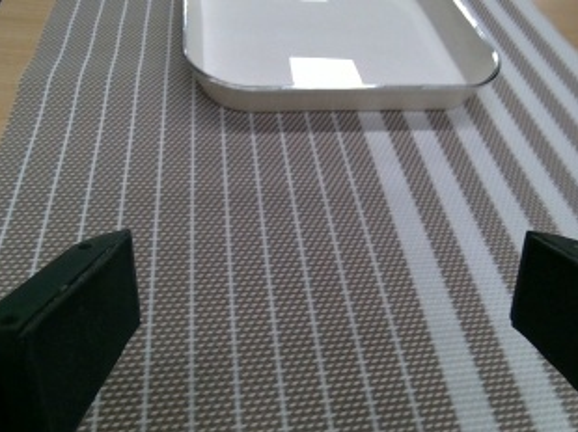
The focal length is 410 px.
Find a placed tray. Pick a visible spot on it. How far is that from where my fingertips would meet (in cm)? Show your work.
Where the fingertips would meet: pixel (323, 250), depth ~ 11.4 cm
Placed tray: pixel (332, 51), depth ~ 21.5 cm
Forward = object depth - fingertip depth = 21.5 - 11.4 = 10.1 cm
Right of the fingertips ~ 1.4 cm
Down from the fingertips ~ -9.9 cm
Total distance = sqrt(forward**2 + right**2 + down**2) = sqrt(10.1**2 + 1.4**2 + (-9.9)**2) = 14.2 cm
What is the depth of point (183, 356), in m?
0.119
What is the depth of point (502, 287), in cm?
14.3
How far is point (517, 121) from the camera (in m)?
0.197
